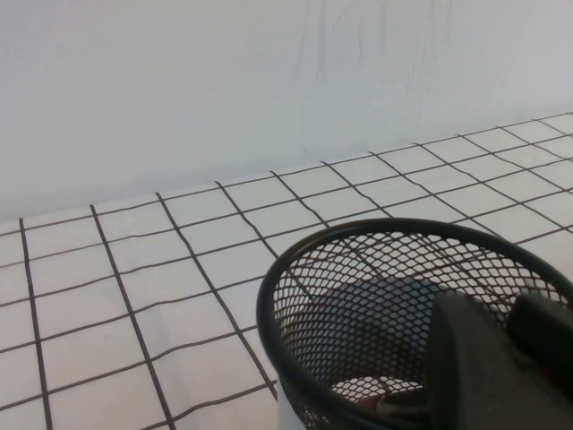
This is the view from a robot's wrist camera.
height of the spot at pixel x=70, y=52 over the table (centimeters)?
11.5 cm
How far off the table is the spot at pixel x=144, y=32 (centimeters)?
12.3 cm
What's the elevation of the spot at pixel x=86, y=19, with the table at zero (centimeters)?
13.5 cm
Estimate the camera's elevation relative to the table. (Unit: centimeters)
20.1 cm
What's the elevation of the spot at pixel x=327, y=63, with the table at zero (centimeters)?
8.5 cm
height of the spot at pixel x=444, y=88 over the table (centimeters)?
4.7 cm
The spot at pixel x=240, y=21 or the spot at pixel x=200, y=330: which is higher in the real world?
the spot at pixel x=240, y=21
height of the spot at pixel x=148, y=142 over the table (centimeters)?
4.4 cm
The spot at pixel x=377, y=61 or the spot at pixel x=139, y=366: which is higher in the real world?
the spot at pixel x=377, y=61
